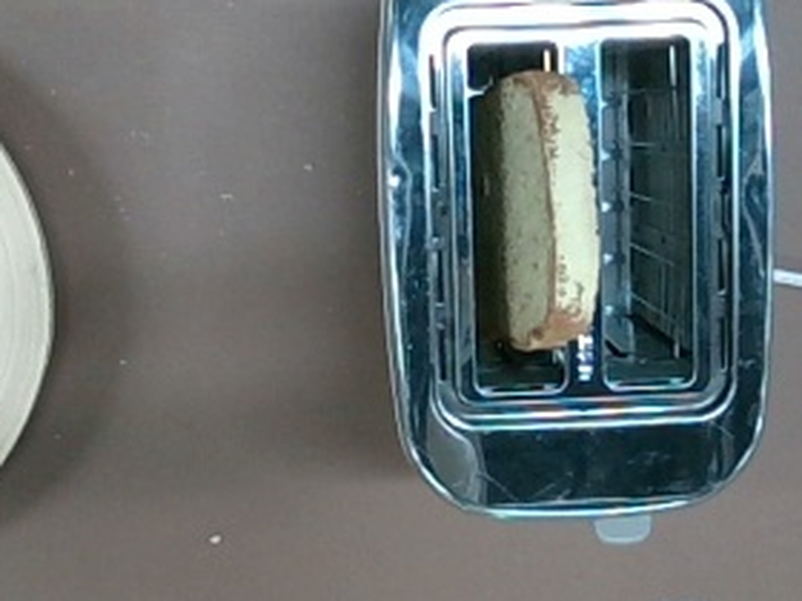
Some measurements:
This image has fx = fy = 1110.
For the toaster versus the toast in the camera frame, the vertical direction is down.
With the camera unmoved, the horizontal direction the toaster must move in to be centred is left.
